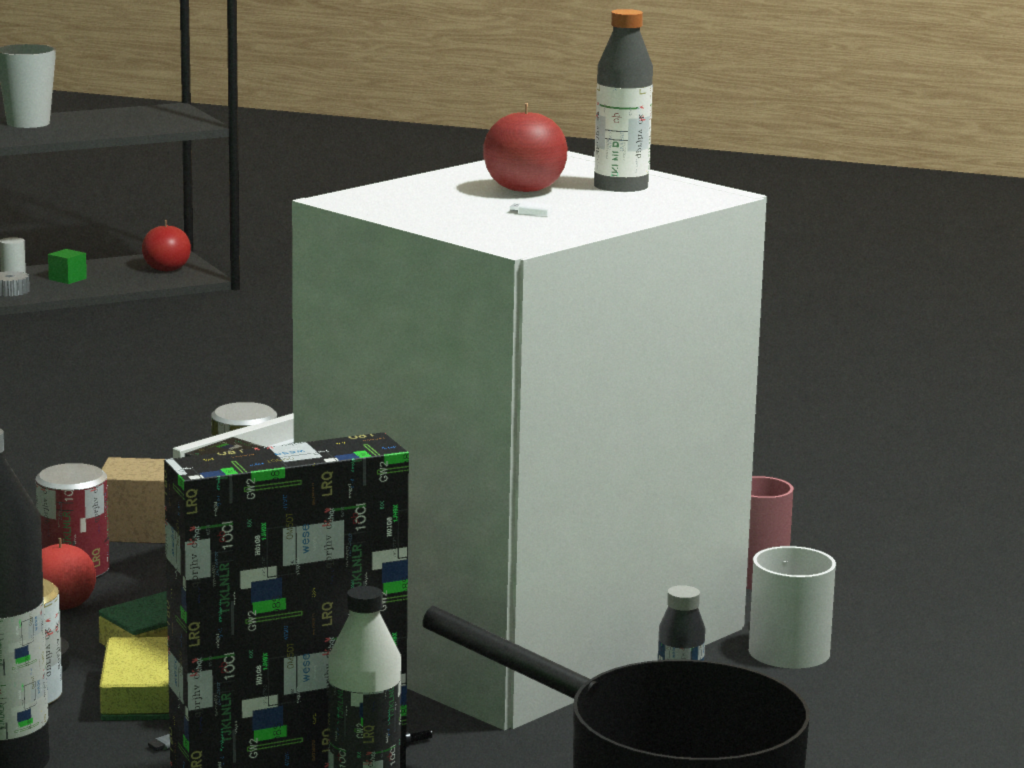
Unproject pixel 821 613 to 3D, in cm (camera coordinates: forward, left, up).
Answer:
(255.1, -30.5, -22.6)

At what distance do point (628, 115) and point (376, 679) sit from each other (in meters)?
0.63

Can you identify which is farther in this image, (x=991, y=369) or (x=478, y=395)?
(x=991, y=369)

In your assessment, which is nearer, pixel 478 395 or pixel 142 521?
pixel 478 395

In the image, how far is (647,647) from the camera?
253.9 cm

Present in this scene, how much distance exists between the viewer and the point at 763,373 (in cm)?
348.1

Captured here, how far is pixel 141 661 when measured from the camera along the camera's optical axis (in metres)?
2.45

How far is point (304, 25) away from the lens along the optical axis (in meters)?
4.97

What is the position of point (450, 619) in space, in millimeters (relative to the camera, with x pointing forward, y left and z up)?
(2302, 55, -209)

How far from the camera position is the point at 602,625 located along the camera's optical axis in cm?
247.8

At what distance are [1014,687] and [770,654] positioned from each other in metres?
0.24

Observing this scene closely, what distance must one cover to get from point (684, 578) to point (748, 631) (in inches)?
5.03

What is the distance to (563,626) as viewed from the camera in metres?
2.44

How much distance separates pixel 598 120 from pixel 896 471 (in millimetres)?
795

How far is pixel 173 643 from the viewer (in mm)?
2240

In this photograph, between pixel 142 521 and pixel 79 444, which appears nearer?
pixel 142 521

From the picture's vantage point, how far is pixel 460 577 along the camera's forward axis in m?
2.41
